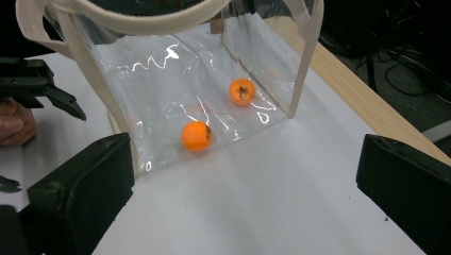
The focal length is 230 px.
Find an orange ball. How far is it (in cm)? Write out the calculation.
Pixel: (196, 131)
Opposite edges: (181, 136), (212, 136)
Apparent size = 212 - 181 = 31 px
Physical size ~ 3.9 cm
Distance from the camera = focal length * physical size / apparent size = 230 * 3.9 / 31 = 28.9 cm
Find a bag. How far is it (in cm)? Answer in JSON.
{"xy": [181, 60], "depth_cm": 39.7}
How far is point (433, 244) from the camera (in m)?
0.06
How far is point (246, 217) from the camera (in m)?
0.27
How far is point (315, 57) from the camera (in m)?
0.47
